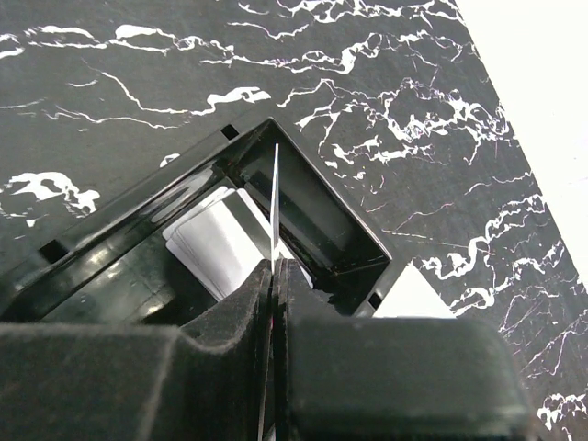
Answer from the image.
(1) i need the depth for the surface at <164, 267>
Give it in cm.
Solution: about 22 cm
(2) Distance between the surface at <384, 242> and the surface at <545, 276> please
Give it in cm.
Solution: about 31 cm
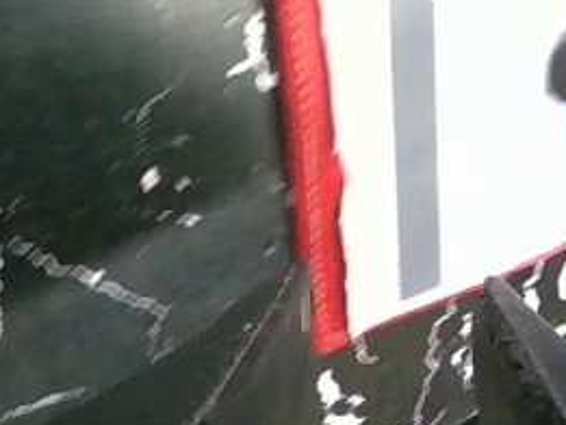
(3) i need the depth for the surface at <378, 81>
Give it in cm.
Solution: about 18 cm
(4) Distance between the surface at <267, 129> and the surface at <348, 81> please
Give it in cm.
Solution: about 2 cm
